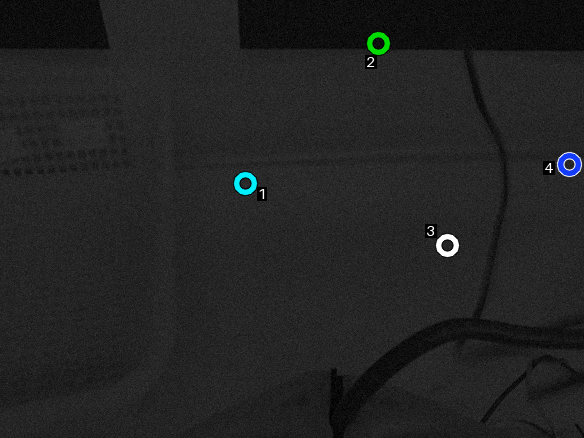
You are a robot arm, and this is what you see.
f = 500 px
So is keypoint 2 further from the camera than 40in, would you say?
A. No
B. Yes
A.
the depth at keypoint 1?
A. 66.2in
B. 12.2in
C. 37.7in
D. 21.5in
D.
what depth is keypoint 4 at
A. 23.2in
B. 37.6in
A.
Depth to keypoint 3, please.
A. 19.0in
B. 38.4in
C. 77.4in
A.
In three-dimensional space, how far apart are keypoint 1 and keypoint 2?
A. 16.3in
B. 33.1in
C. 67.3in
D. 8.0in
D.
